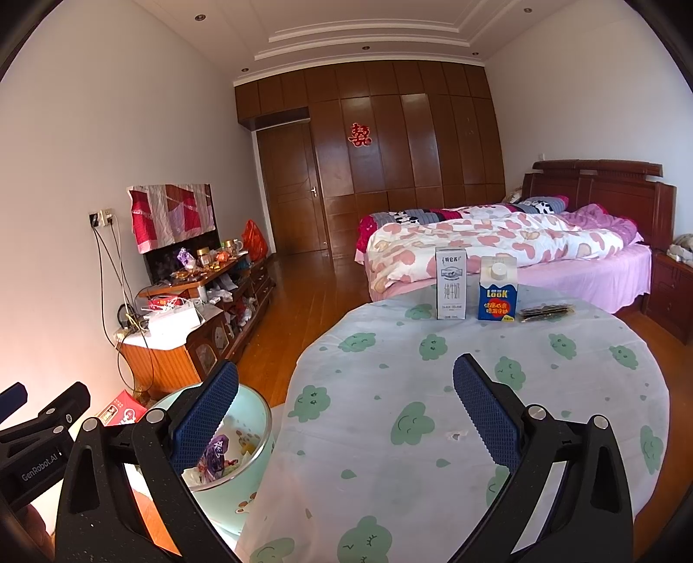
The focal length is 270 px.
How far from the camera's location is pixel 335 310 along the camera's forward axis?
2.036 metres

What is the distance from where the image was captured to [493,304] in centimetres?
41.9

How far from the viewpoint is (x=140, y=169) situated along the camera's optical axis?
4.049 ft

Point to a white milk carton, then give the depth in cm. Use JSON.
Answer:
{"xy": [451, 284], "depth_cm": 43.8}

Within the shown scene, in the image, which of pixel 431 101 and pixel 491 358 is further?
pixel 431 101

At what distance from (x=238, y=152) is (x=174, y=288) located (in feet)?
8.348

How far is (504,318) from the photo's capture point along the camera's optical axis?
0.414 meters

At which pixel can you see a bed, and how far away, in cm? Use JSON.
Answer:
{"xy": [498, 247], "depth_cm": 102.1}

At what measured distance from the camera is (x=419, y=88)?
9.258 feet

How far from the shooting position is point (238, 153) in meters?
3.045

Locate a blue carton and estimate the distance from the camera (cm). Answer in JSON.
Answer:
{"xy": [497, 288], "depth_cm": 40.7}

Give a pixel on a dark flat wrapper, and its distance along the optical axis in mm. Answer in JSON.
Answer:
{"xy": [547, 312], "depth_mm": 377}

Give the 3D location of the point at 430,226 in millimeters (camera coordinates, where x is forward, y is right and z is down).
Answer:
(1523, 525, -346)

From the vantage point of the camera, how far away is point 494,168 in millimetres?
3169

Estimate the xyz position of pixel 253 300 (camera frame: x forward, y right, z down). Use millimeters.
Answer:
(1930, -673, 123)

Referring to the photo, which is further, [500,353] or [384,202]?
[384,202]

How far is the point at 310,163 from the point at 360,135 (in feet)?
3.071

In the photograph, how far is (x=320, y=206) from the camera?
3.894 m

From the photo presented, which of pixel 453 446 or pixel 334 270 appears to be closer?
pixel 453 446

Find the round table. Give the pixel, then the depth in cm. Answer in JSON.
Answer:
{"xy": [433, 390], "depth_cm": 30.3}

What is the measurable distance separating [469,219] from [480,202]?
87.16 inches

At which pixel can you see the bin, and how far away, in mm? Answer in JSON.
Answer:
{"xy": [243, 498], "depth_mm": 230}

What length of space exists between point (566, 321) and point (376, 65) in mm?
3859
